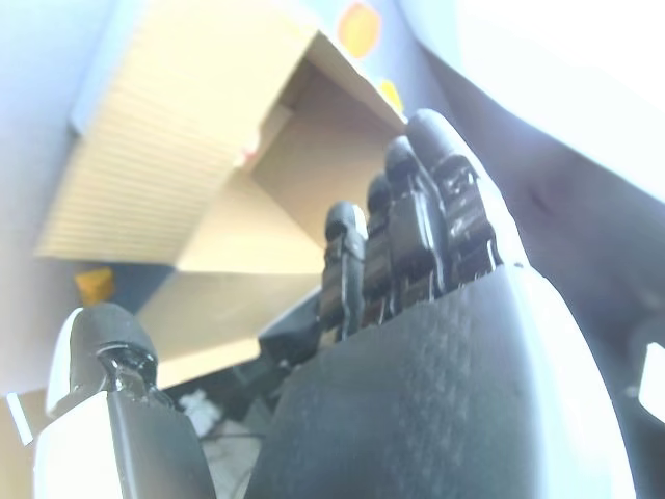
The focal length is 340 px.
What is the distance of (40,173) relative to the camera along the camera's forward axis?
0.253 meters

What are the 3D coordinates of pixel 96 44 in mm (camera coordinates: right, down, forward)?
(-174, -148, 224)

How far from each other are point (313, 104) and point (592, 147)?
313mm

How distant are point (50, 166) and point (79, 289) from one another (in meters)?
0.135

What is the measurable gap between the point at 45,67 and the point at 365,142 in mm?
247

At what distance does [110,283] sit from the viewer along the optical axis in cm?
36.2

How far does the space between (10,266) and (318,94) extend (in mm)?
327

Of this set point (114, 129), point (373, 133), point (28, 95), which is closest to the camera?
point (114, 129)

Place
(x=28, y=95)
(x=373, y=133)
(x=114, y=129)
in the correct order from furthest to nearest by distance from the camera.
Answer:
(x=373, y=133) → (x=28, y=95) → (x=114, y=129)

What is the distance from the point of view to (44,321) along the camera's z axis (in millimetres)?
345

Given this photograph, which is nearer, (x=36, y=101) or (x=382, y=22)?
(x=36, y=101)

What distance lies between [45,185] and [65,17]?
125mm

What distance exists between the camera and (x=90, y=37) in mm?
220

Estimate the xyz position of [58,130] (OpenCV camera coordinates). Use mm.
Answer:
(-216, -98, 244)

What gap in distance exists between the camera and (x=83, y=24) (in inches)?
8.39

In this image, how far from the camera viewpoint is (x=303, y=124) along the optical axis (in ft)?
1.245

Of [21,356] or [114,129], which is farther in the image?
[21,356]

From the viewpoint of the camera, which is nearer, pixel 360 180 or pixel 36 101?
pixel 36 101

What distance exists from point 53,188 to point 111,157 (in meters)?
0.211

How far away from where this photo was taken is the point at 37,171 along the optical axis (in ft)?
0.824

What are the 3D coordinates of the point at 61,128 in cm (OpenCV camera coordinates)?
(-21.4, -10.0, 24.3)

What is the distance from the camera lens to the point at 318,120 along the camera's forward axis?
0.371 metres

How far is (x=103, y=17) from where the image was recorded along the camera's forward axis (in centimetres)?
21.7
